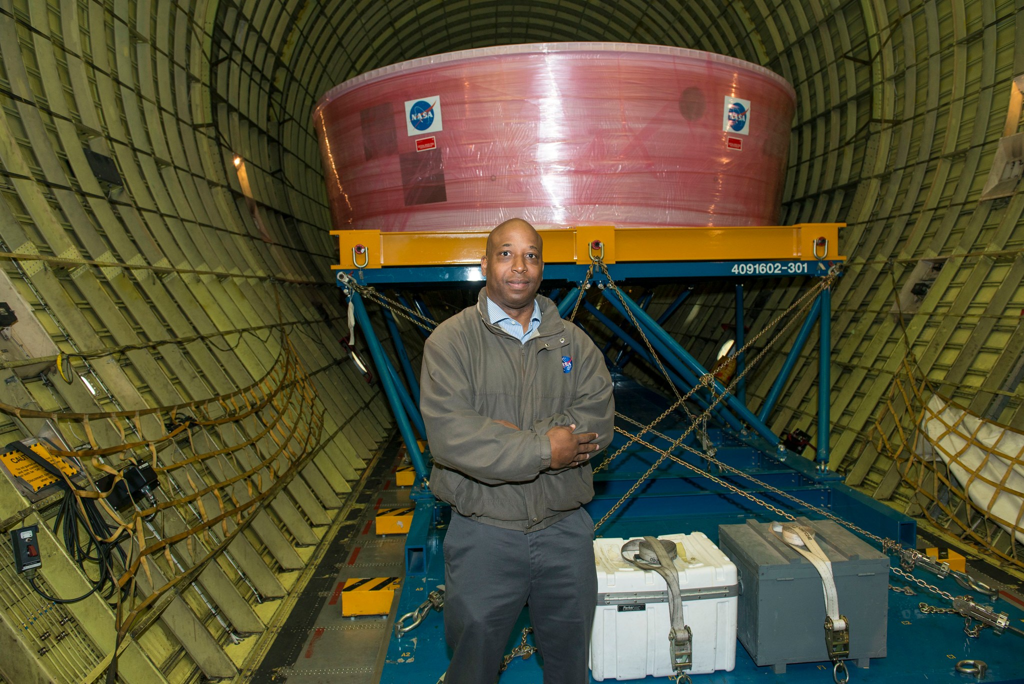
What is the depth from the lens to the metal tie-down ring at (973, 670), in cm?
316.8
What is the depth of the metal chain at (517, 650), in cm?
340.8
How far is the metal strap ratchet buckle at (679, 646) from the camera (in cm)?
308.4
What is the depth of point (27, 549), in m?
3.078
